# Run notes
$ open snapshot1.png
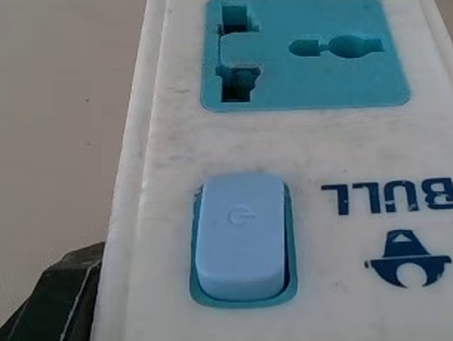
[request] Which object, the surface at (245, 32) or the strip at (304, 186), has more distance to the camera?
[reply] The surface at (245, 32) is the farther one.
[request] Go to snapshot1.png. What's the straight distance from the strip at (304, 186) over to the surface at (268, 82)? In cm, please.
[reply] They're about 2.2 cm apart.
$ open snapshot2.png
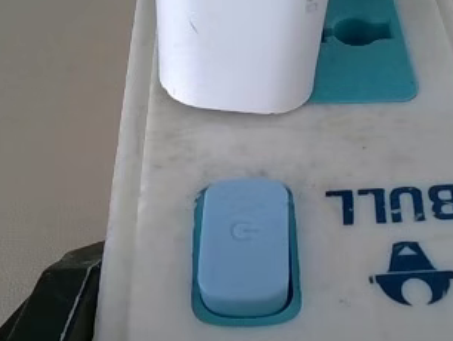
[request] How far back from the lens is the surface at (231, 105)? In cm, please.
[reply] 8.6 cm or so.
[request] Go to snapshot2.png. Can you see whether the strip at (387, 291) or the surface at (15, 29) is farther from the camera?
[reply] The surface at (15, 29).
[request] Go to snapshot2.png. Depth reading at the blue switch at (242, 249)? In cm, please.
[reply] It's about 7.1 cm away.
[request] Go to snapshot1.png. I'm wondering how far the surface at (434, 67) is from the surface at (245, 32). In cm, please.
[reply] They're about 3.5 cm apart.
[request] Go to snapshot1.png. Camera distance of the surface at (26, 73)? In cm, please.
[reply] It's roughly 16.5 cm from the lens.
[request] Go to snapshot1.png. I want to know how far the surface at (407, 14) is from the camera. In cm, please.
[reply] That's 10.3 cm.
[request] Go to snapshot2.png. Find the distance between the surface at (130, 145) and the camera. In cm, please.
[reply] 8.6 cm or so.
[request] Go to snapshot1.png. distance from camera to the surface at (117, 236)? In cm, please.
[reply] I'd estimate 7.4 cm.
